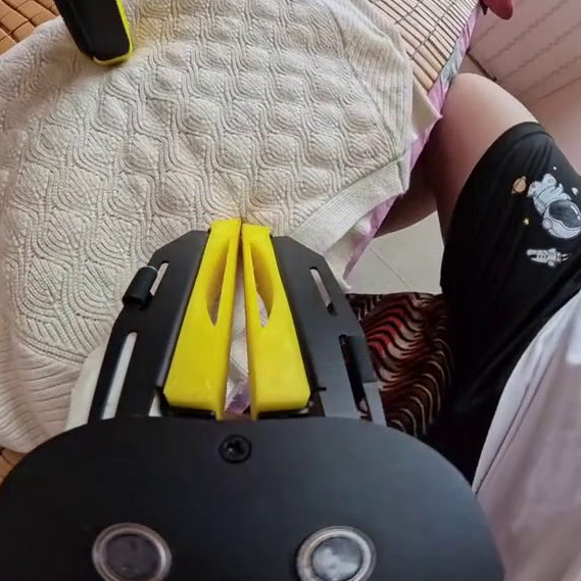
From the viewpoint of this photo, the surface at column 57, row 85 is 10.8 centimeters away.
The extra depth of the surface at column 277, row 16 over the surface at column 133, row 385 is 9.3 centimeters.
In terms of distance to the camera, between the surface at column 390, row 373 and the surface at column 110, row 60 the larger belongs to the surface at column 390, row 373.
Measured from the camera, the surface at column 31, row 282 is 11.5 centimeters away.
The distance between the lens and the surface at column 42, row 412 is 12.2 centimeters.
